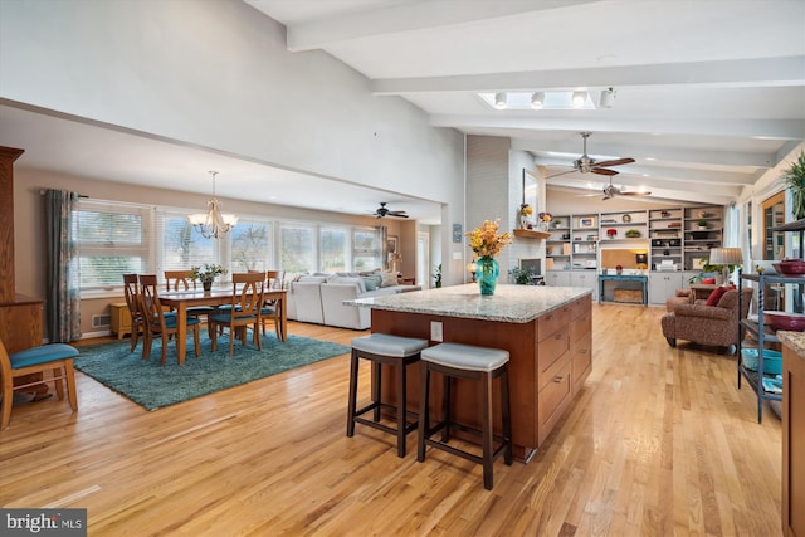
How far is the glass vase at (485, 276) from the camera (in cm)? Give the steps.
Endpoints: (487, 256), (487, 295)
Physical size ~ 32.0 cm
Apparent size = 295 - 256 = 39 px
Focal length ~ 380 px
Distance = focal length * physical size / apparent size = 380 * 32.0 / 39 = 311.8 cm
